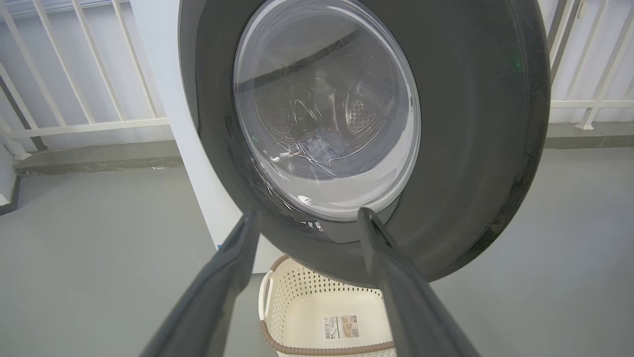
Quick one: point <509, 342> or point <56, 175>, which is farther out from the camera? point <56, 175>
Please tell me the depth of point <555, 222> as seen from the camera. approximately 73.7 cm
Point <567, 311> and point <164, 54>: which of them is farther from the lens? point <567, 311>
Report the depth value at point <548, 217>. approximately 76.3 cm
depth of point <368, 323> approximately 51.2 cm
Tell me how far it is between point <567, 311> and point <368, 323>. approximately 44.2 cm
What's the distance between point <164, 54> and point <548, 217>? approximately 112.8 cm
